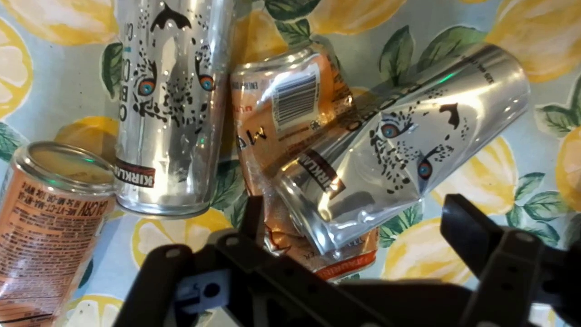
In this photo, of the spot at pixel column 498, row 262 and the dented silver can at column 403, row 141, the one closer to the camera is the spot at pixel column 498, row 262.
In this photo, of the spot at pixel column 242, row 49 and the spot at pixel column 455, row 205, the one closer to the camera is the spot at pixel column 455, row 205.
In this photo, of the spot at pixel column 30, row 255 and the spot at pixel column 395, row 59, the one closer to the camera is the spot at pixel column 30, row 255.
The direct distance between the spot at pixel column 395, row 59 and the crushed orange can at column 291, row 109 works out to 92 millimeters.
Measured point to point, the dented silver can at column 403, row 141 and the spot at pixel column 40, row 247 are 205 millimeters apart.
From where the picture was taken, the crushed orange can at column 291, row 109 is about 191 millimeters away.
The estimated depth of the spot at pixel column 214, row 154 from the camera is 197 millimeters.
